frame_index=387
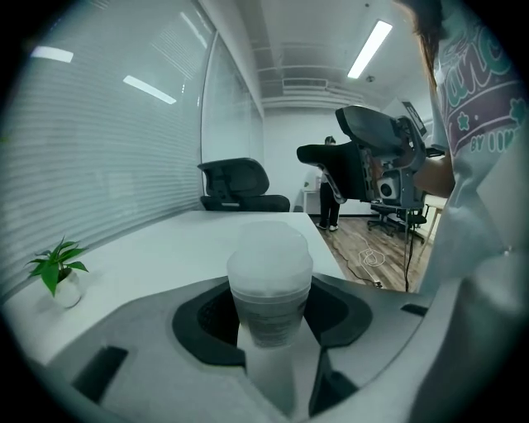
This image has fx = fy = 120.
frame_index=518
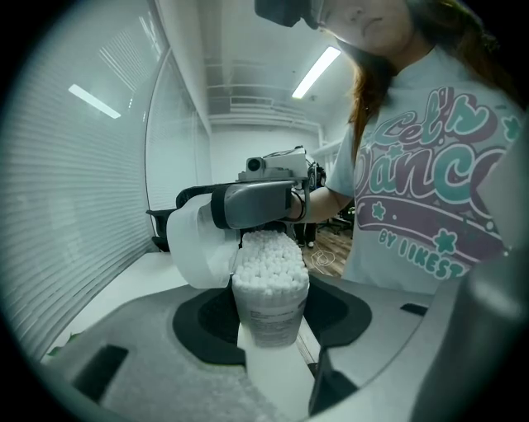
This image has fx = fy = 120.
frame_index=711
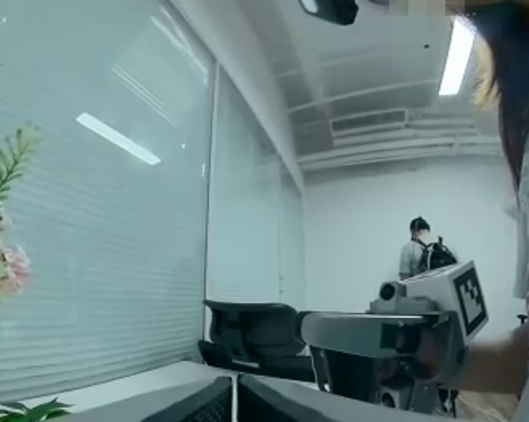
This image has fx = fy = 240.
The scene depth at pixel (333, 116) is 310 centimetres.
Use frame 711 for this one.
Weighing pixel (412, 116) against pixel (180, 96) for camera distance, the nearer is pixel (180, 96).
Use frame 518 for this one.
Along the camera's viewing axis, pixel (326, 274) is 136 centimetres out.
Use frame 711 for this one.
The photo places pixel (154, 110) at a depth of 80 centimetres.
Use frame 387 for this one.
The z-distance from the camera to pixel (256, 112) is 183 centimetres.
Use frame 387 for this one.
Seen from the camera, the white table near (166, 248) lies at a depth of 23 centimetres.
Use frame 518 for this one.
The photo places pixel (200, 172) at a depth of 171 centimetres.
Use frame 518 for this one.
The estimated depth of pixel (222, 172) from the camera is 260 centimetres.
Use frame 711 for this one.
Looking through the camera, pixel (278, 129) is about 239 centimetres away.
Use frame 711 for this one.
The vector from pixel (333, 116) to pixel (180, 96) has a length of 257 centimetres.
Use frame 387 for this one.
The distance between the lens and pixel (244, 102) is 131 centimetres.
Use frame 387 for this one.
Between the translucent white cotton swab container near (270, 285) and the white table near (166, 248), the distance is 28 centimetres.
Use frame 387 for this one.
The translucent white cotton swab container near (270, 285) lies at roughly 7 centimetres from the camera.
